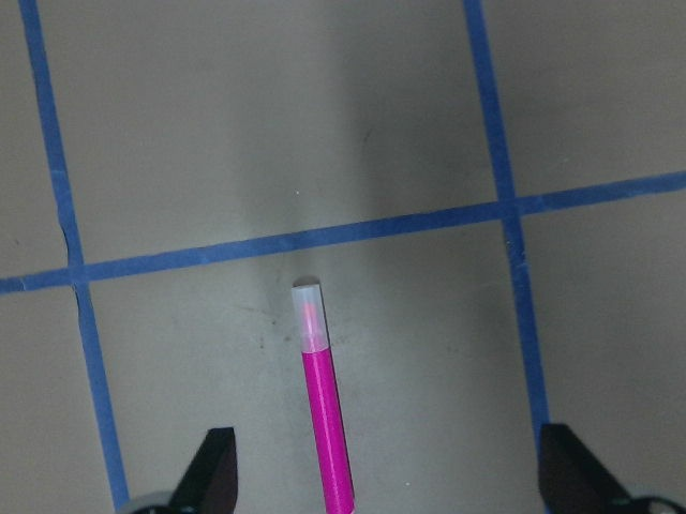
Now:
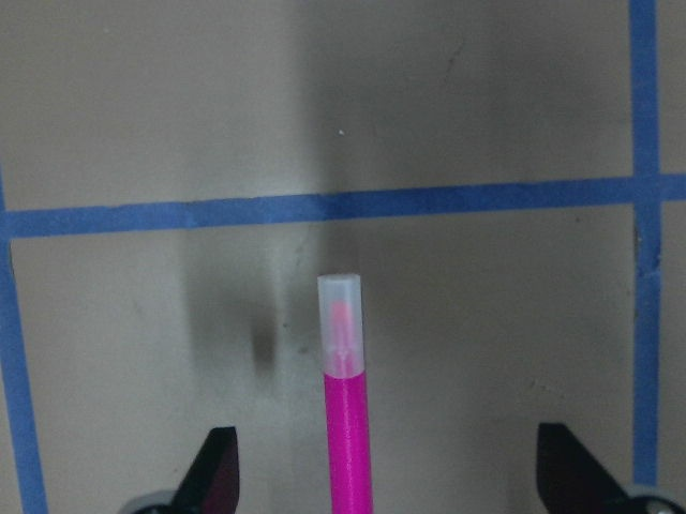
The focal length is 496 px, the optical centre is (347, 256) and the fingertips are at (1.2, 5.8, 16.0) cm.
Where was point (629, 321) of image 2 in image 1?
[510, 299]
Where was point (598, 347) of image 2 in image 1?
[491, 319]
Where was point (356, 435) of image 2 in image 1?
[327, 390]
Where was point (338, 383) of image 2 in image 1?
[310, 356]
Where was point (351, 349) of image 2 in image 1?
[317, 333]
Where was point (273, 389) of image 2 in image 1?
[270, 367]
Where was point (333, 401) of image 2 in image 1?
[309, 368]
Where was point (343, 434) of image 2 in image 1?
[318, 390]
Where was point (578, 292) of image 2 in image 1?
[470, 281]
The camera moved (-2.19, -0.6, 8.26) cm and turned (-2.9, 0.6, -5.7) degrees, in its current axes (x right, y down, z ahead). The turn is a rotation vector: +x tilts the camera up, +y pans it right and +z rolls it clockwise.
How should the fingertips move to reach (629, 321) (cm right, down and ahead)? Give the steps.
Same point in image 1: (510, 299)
Lens distortion: small
Corrected for the turn = (510, 299) rotated by (2.9, -0.6, 5.7) degrees = (500, 289)
Parallax in x = 500 - 629 = -129 px
Pixels from centre = 500 - 347 = 153 px
Depth = (focal length · move right - pixels from centre · move ahead) / parallax = (496 · (-2.19) - 153 · 8.26) / (-129) = (-1086.24 - 1263.78) / (-129) = -2350.02 / (-129) = 18.2 cm
Right of the camera = (x - centre x) · depth / focal length = (629 - 347) · 18.2 / 496 = 10.3 cm
Down from the camera = (y - centre y) · depth / focal length = (321 - 256) · 18.2 / 496 = 2.4 cm
From the fingertips = (right, down, depth) - fingertips = (10.3, 2.4, 18.2) - (1.2, 5.8, 16.0) = (9.1, -3.4, 2.2) cm
Would closing now pinch that exact spot? no
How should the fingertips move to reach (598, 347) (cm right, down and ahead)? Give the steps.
Same point in image 1: (491, 319)
Lens distortion: small
Corrected for the turn = (491, 319) rotated by (2.9, -0.6, 5.7) degrees = (479, 307)
Parallax in x = 479 - 598 = -119 px
Pixels from centre = 479 - 347 = 132 px
Depth = (focal length · move right - pixels from centre · move ahead) / parallax = (496 · (-2.19) - 132 · 8.26) / (-119) = (-1086.24 - 1090.32) / (-119) = -2176.56 / (-119) = 18.3 cm
Right of the camera = (x - centre x) · depth / focal length = (598 - 347) · 18.3 / 496 = 9.3 cm
Down from the camera = (y - centre y) · depth / focal length = (347 - 256) · 18.3 / 496 = 3.4 cm
From the fingertips = (right, down, depth) - fingertips = (9.3, 3.4, 18.3) - (1.2, 5.8, 16.0) = (8.1, -2.4, 2.3) cm
Would closing now pinch that exact spot? no
